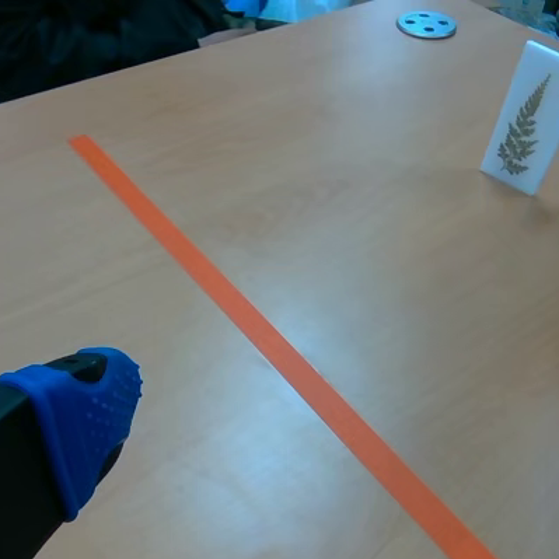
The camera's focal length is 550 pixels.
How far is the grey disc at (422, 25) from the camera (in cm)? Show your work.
Real size ≈ 7.6 cm
Edges: (397, 25), (456, 25)
Size in the image = 456 - 397 = 59 px
Depth = focal length × real size / size in the image = 550 × 7.6 / 59 = 70.8 cm
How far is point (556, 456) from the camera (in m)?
0.331
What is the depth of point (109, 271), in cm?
40.2
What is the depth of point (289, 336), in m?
0.374
